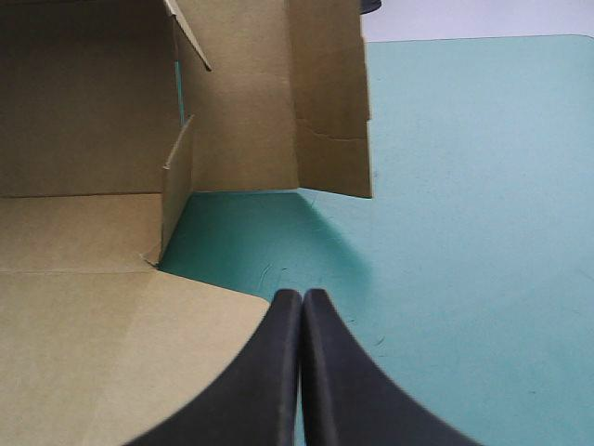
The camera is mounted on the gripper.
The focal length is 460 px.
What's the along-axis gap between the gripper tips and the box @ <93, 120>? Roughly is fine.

0.30 m

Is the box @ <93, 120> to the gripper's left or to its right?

Left

